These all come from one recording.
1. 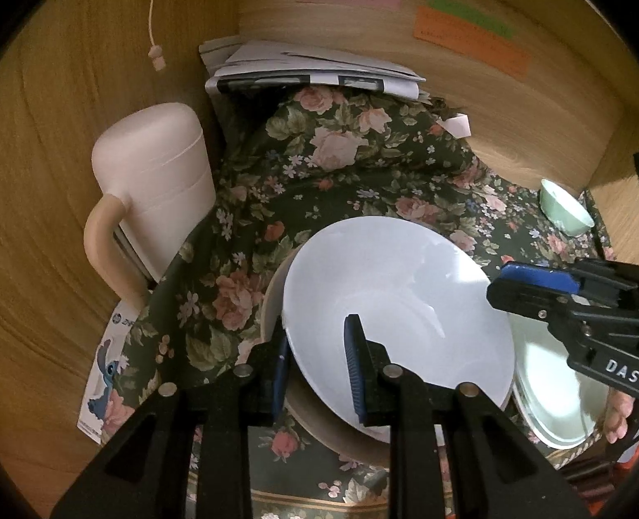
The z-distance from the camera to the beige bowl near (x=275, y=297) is 12.2 cm.
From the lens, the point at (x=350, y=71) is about 18.9 cm away.
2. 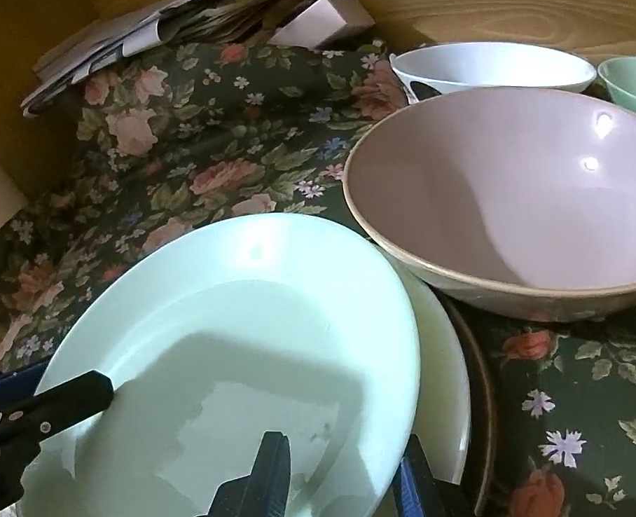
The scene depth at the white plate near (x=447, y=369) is 12.5 cm.
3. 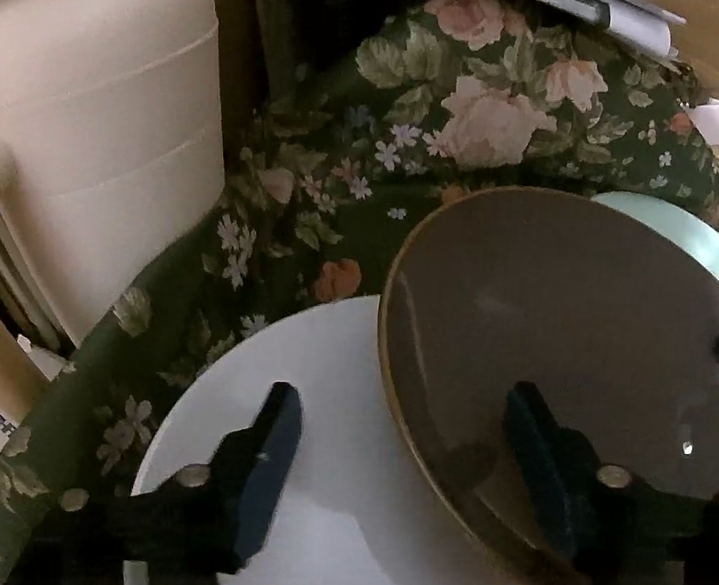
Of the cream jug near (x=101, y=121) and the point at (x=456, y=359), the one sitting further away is the point at (x=456, y=359).
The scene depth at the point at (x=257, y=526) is 7.9 cm.
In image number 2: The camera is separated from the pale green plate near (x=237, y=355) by 17.1 cm.
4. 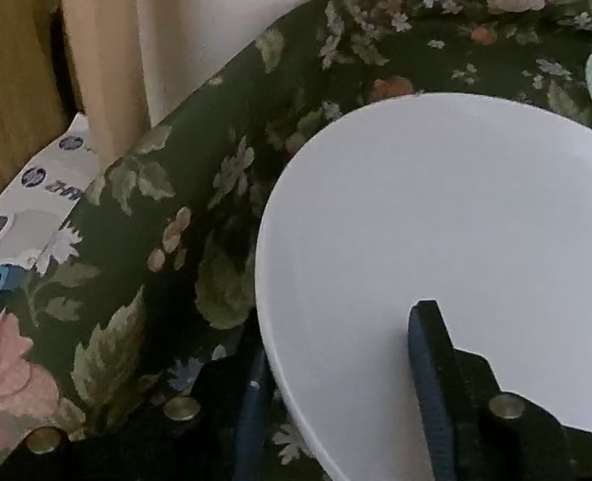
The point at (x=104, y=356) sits 10.1 cm from the camera.
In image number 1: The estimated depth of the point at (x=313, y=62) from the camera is 19.2 cm.
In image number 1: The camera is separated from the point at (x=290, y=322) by 10.5 cm.
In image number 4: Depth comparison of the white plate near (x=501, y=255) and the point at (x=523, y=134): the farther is the point at (x=523, y=134).
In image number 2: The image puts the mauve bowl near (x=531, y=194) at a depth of 20.1 cm.
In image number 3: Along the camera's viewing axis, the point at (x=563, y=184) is 23.6 cm out.
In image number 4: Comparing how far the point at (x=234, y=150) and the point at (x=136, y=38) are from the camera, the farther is the point at (x=234, y=150).
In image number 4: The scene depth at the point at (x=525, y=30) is 25.8 cm.
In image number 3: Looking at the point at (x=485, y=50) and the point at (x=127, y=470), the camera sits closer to the point at (x=127, y=470).
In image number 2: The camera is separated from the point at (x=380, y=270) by 14.9 cm.
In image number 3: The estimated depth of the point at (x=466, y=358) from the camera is 13.3 cm.
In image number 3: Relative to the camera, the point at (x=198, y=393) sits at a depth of 12.7 cm.
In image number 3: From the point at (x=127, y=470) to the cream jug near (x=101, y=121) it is 10.3 cm.
